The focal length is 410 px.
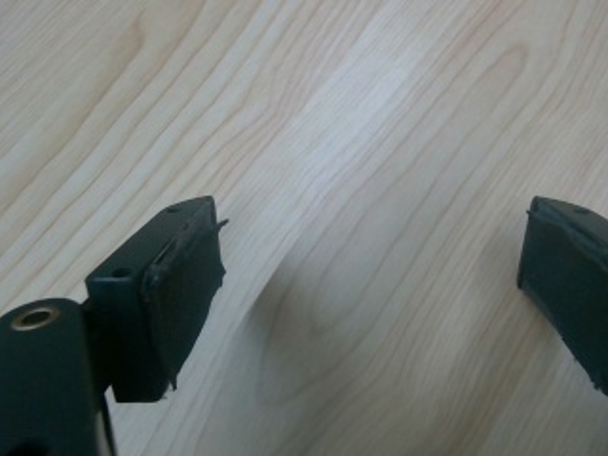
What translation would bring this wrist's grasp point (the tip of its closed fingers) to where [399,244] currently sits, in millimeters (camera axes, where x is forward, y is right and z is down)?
(6, 8, 3)

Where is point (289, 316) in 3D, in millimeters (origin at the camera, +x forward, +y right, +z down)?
(116, -4, 25)

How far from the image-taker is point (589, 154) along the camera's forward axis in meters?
0.112

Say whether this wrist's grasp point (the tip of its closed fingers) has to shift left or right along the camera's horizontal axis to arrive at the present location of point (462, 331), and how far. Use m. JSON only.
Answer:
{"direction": "right", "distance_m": 0.022}

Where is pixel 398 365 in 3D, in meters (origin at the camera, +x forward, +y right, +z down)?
(0.107, 0.025, 0.037)

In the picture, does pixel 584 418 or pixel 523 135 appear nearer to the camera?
pixel 584 418

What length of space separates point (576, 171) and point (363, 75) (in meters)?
0.071

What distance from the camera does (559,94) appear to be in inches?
4.70

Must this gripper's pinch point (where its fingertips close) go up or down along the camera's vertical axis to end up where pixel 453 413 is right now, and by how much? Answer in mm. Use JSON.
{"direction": "down", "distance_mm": 45}

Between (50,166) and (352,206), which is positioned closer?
(352,206)

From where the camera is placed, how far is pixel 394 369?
0.107 metres

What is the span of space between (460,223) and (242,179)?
0.222ft

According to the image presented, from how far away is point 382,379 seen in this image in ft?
0.352

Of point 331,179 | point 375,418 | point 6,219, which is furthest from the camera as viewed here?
point 6,219

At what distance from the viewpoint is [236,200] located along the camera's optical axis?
0.426 ft

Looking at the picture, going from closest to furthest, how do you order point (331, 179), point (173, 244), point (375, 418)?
point (173, 244), point (375, 418), point (331, 179)

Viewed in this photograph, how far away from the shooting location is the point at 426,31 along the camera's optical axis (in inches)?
5.22

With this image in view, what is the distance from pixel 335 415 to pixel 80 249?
0.094 meters

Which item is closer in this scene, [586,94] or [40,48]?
[586,94]

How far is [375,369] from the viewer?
10.8 centimetres

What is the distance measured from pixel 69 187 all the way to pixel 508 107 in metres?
0.145

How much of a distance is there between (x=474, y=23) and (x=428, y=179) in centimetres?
5.6

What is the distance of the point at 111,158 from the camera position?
0.145 meters

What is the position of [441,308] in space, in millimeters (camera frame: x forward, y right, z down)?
(109, 38, 22)

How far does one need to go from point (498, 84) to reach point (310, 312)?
0.091 m

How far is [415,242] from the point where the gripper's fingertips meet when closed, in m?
0.013

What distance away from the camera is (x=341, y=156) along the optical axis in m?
0.127
